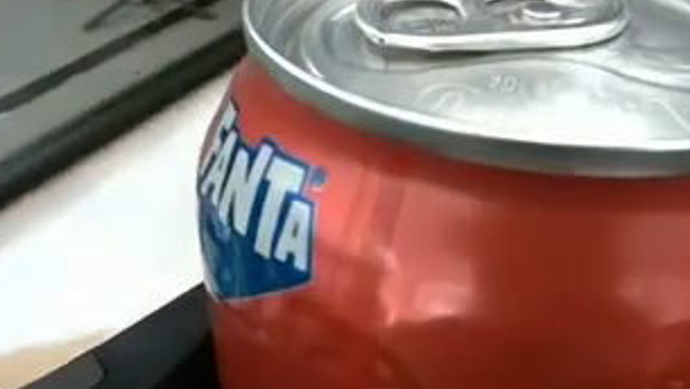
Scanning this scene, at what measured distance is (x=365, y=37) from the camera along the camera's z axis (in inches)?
2.78

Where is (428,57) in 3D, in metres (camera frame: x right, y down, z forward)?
(0.008, -0.013, 0.068)

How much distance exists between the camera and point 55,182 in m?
0.443

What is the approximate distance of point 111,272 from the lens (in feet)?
1.284

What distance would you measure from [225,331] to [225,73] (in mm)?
487

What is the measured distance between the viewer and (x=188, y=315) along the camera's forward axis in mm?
86

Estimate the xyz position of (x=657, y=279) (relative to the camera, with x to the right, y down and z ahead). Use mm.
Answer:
(24, 7, 55)

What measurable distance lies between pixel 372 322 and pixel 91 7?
2491 millimetres

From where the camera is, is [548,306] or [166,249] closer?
[548,306]

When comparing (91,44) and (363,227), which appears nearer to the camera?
(363,227)

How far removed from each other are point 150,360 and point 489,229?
38 millimetres

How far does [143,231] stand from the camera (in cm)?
41.5

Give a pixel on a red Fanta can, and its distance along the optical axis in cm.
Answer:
[541,270], 5.6 cm

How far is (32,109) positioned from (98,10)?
0.541 m

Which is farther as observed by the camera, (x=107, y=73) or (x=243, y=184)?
(x=107, y=73)

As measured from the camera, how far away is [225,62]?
53.7cm

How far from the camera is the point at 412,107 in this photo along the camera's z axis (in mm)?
61

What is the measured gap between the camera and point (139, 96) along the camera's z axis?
1.606 ft
